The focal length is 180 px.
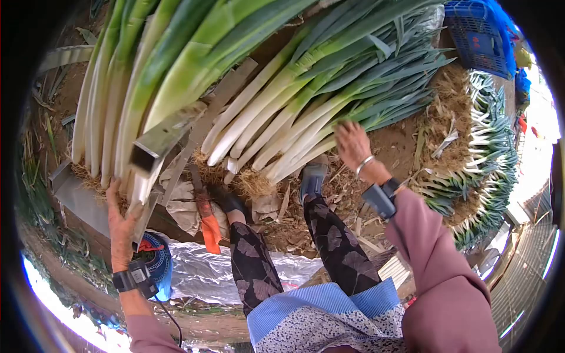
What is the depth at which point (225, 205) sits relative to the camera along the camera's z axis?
613 millimetres

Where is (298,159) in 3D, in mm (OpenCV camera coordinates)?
(30, -76, 555)

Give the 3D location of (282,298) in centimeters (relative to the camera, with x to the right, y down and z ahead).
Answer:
(-1.2, 24.8, 33.6)

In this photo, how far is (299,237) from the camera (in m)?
0.93

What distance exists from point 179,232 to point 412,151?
124.0 centimetres

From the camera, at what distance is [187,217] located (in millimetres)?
550

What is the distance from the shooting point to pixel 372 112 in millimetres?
521

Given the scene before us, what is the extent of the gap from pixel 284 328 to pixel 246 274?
0.18 metres

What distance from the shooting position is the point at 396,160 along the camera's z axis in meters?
0.79

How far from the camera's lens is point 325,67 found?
30.8 cm

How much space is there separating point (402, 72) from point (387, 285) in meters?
0.61

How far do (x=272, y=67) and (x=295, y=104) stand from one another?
0.11 metres

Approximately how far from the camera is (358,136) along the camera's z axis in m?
0.38

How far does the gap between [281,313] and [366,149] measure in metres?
0.42

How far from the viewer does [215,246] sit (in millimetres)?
592

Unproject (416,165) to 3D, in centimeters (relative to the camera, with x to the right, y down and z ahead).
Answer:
(72.9, -10.7, 83.6)

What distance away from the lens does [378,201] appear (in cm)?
29.9
